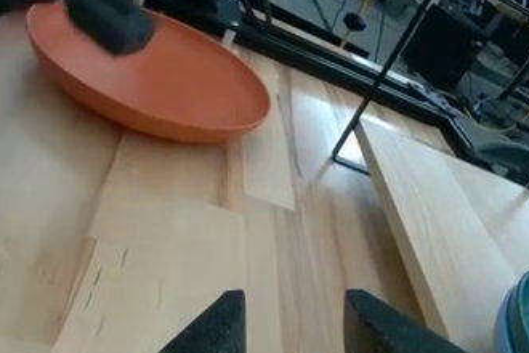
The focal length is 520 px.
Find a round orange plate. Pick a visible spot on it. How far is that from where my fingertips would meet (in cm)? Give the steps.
Where the fingertips would meet: pixel (303, 308), depth ≈ 10.9 cm
Round orange plate: pixel (178, 90), depth ≈ 43.2 cm
Forward = object depth − fingertip depth = 43.2 − 10.9 = 32.3 cm
Right of the fingertips ≈ -7.2 cm
Down from the fingertips ≈ -12.6 cm
Straight-line distance = √(forward² + right² + down²) = √(32.3² + (-7.2)² + (-12.6)²) = 35.4 cm
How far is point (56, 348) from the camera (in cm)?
21.8
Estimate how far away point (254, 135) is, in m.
0.440
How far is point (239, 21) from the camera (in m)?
0.586
